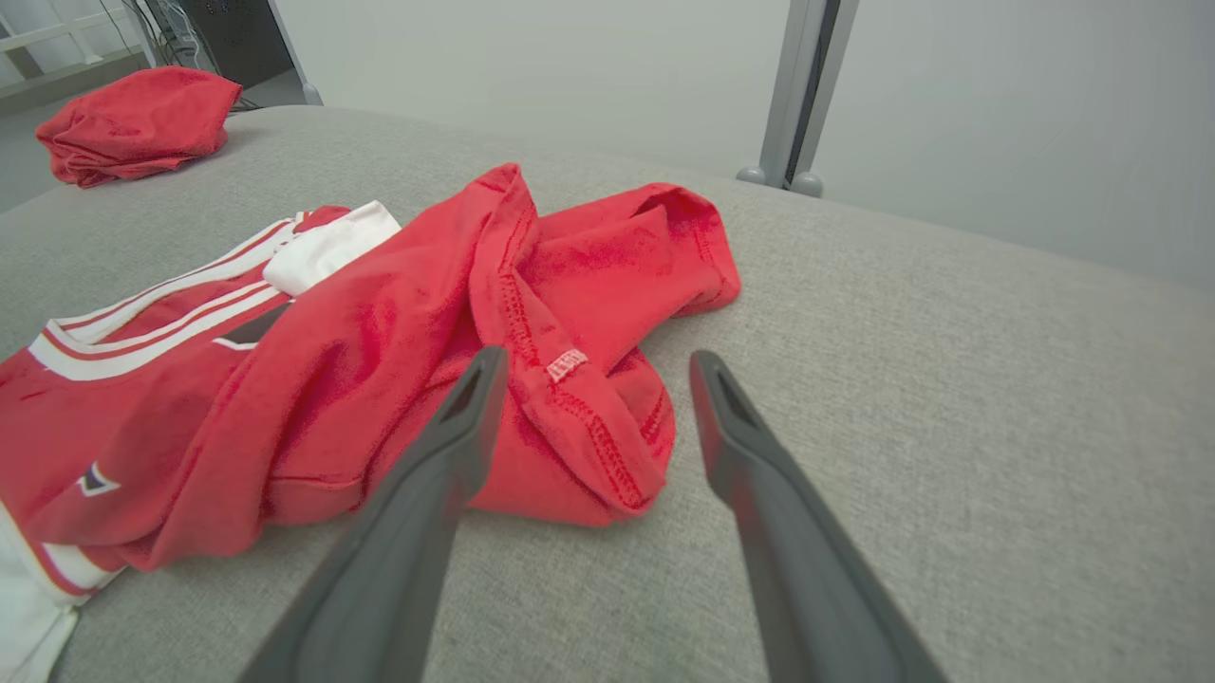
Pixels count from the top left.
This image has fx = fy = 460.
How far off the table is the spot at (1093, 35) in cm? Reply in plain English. Its height is 6.8 cm.
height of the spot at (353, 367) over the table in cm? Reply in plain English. It's 5.9 cm up.
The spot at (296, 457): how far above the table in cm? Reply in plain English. Its height is 4.1 cm.
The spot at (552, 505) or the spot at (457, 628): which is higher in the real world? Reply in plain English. It's the spot at (552, 505).
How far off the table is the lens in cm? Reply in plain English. It's 15.6 cm up.
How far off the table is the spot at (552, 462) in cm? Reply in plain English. Its height is 3.3 cm.
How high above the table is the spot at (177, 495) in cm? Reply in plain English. It's 4.0 cm up.
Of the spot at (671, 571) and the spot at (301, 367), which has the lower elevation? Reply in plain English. The spot at (671, 571) is lower.
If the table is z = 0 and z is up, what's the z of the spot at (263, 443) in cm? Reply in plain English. Its height is 5.2 cm.
